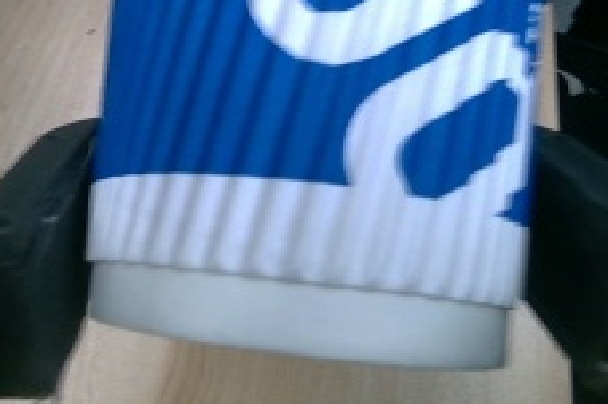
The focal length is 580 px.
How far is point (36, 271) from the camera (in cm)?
6.6
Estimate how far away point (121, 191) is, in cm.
6.8
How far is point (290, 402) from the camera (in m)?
0.160
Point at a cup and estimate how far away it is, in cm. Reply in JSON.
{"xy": [312, 188], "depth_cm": 6.0}
